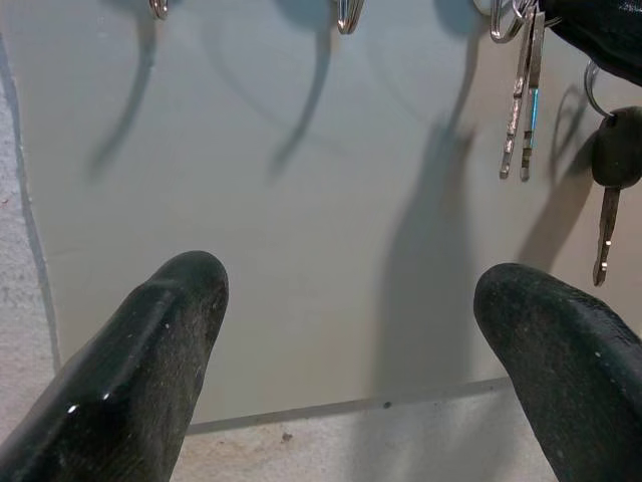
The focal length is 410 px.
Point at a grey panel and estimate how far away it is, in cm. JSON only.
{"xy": [301, 201], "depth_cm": 16.1}
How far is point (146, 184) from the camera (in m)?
0.148
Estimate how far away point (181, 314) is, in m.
0.071
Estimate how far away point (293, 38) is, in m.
0.143
